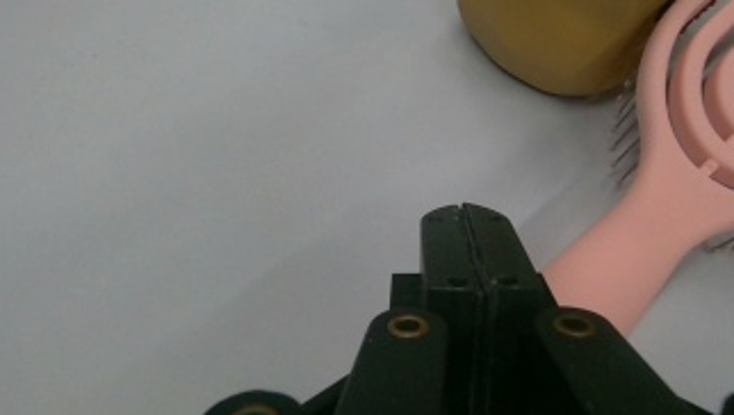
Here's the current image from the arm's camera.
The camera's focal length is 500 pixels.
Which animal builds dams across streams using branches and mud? The beaver
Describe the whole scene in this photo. A closed black gripper reaches up from the bottom of the view over a plain, pale surface. On the right lies a pink hairbrush with an openwork head, and a rounded yellow-brown object is partly visible at the top. The left side of the surface is empty.
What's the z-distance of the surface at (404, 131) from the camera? 16.2 centimetres.
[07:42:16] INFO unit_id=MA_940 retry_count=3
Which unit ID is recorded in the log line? The recorded unit ID is MA_940.
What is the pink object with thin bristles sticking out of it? A hairbrush
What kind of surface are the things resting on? They are resting on a plain, smooth, whitish-grey surface.
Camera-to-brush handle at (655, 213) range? 11.5 centimetres.
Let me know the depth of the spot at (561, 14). 13.9 centimetres.
